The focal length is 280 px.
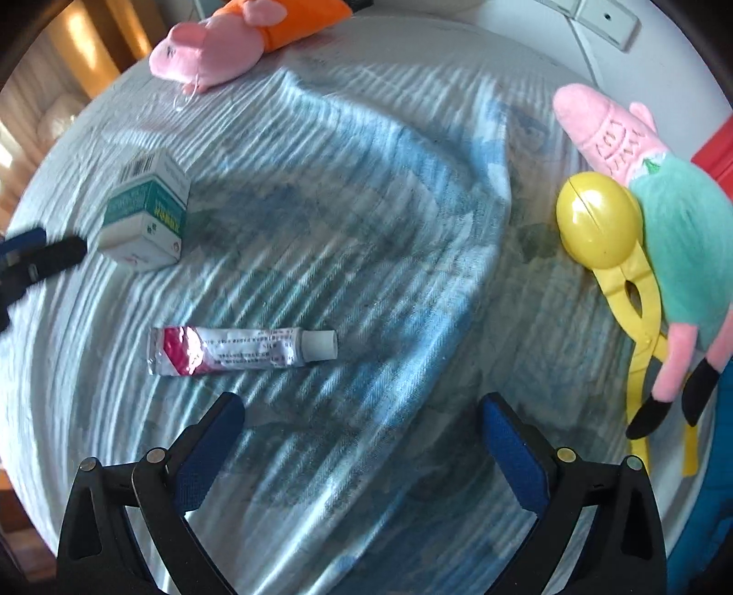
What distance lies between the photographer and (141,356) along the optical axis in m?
0.12

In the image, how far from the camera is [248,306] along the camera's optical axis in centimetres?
12.2

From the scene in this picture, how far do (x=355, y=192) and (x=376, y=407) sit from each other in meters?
0.10

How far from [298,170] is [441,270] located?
3.72 inches

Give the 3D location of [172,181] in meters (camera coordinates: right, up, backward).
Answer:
(-0.105, 0.074, -0.119)

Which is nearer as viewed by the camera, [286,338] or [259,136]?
[286,338]

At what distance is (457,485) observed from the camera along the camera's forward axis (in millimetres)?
102

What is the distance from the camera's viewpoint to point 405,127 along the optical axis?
136mm

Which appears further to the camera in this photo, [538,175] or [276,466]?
[538,175]

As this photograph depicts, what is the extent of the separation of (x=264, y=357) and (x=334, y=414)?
3.8 cm

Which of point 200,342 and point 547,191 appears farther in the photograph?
point 547,191

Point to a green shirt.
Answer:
[673,229]

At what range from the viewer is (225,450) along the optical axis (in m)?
0.09

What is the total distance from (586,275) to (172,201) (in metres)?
0.24

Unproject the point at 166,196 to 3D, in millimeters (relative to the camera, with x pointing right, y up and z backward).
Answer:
(-104, 62, -115)

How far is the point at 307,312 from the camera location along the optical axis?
0.397 ft

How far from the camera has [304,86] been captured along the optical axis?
15.9 centimetres

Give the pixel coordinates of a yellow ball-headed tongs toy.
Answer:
[599,224]

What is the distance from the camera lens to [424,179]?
0.13 m

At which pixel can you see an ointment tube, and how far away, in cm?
[238,350], 11.1 cm
